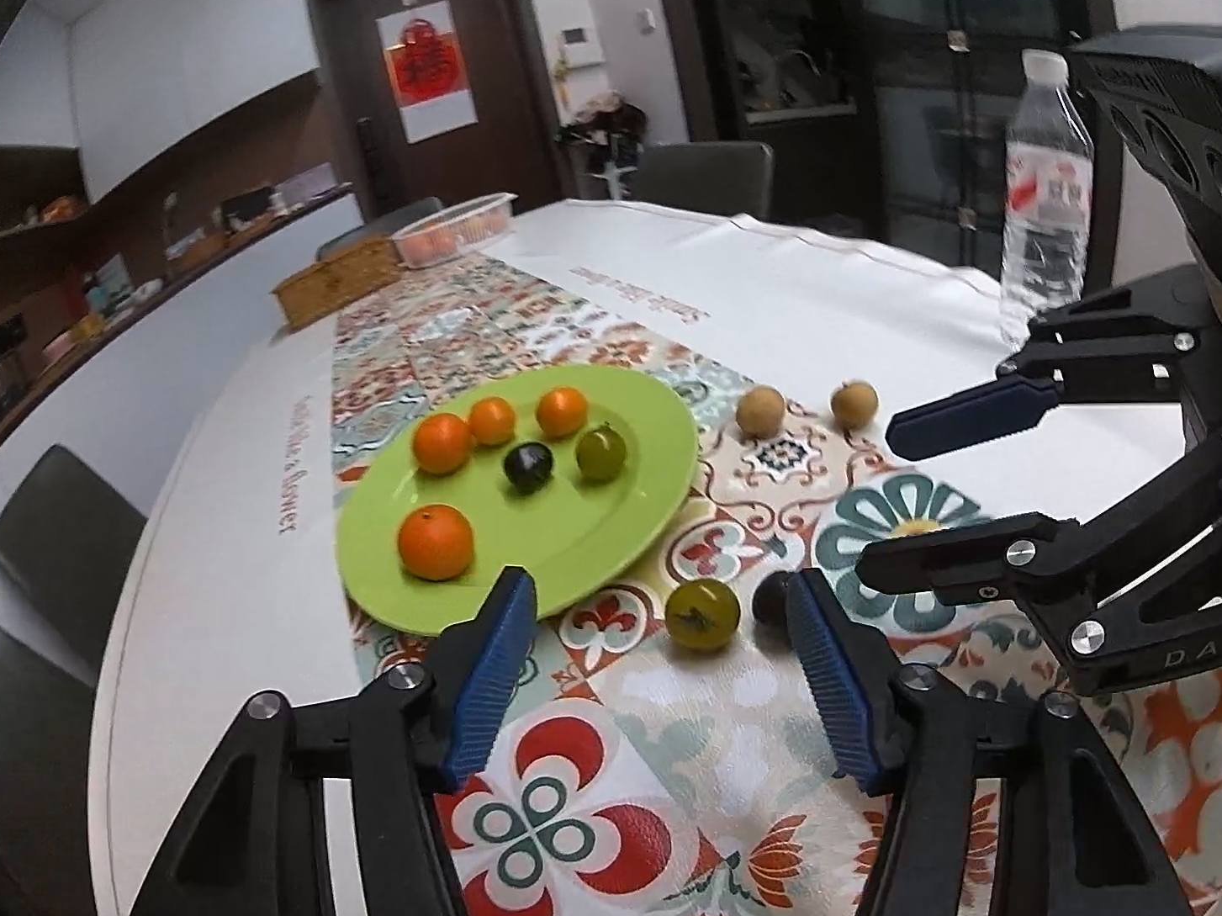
**To hide the white basket at 425,243, which half of the photo should you cover, the left or right?**
Left

**For someone standing behind the camera and looking the same way, is the white basket at 425,243 to their left or right?**
Left

